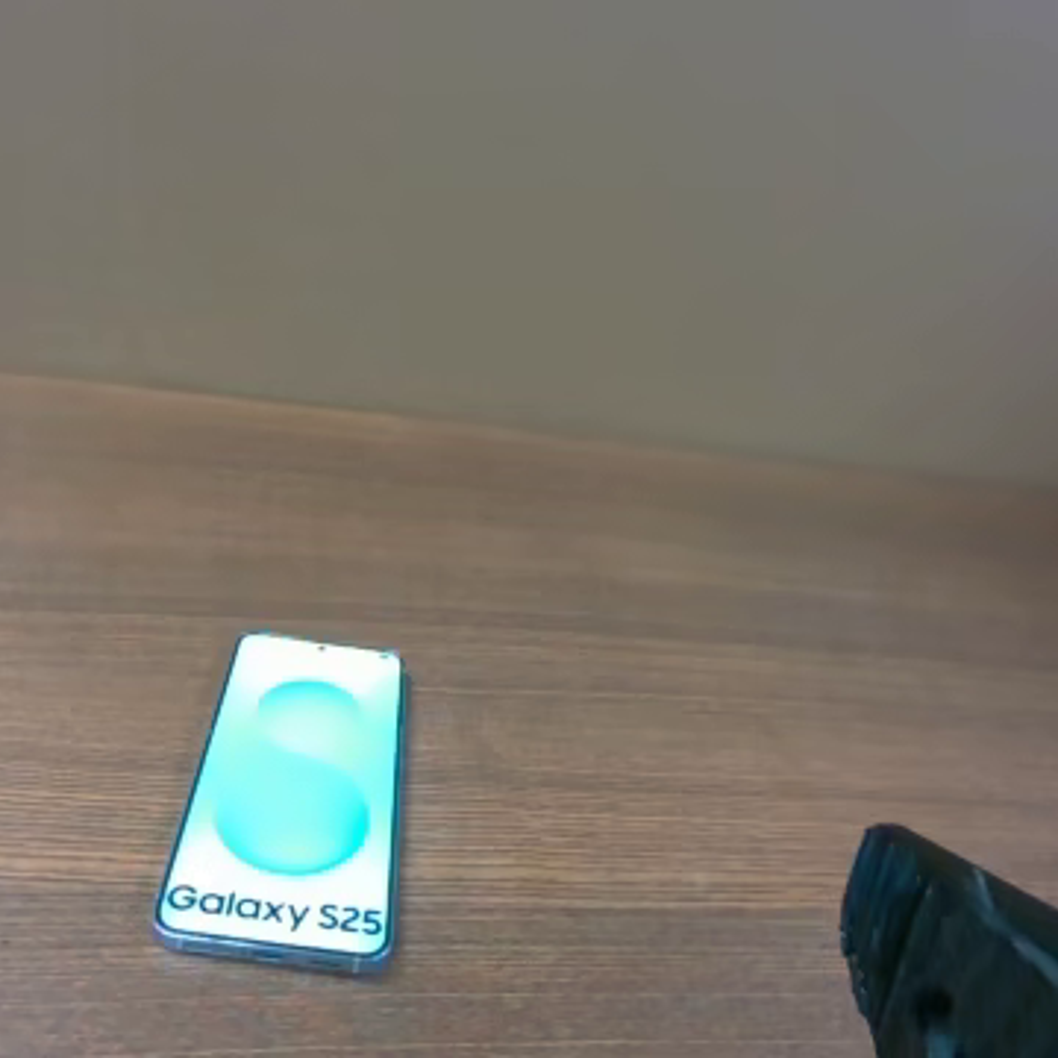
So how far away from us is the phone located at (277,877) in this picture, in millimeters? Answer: 289 mm, roughly.
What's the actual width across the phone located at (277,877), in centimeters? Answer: About 6.9 cm, judging by the image.
